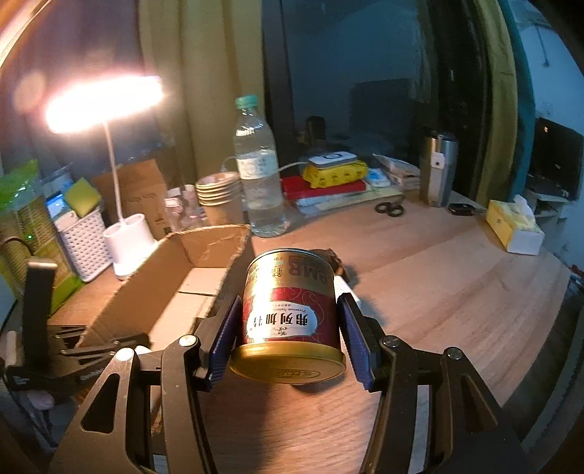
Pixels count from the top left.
Query: Please identify which of the spot at pixel (403,204) and the spot at pixel (208,241) is nearest the camera.
Result: the spot at pixel (208,241)
Query: Using depth, how far is the spot at pixel (109,181) from the spot at pixel (235,392)?
Result: 40.9 centimetres
Query: Work out how far the spot at pixel (451,87) is from the spot at pixel (359,115).
Result: 56.3 centimetres
Query: Distance from the spot at pixel (403,204) to the spot at pixel (289,379)?
Result: 43.9 centimetres
